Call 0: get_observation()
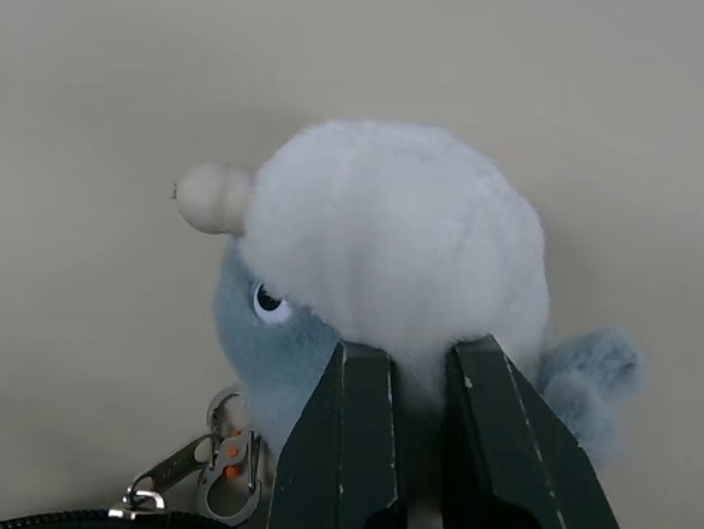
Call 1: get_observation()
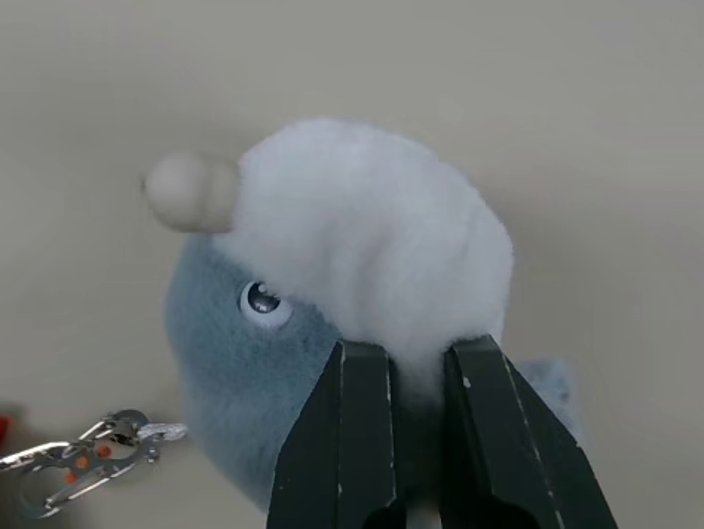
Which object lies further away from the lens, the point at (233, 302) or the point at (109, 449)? the point at (109, 449)
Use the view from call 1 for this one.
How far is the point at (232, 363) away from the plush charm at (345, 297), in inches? 1.1 inches
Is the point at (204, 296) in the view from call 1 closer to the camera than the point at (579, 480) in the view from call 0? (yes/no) no
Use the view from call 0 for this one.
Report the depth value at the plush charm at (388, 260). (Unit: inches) 3.3 inches
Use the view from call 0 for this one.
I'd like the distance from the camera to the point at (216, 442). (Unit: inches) 5.4 inches
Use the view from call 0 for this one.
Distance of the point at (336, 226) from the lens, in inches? 3.4 inches
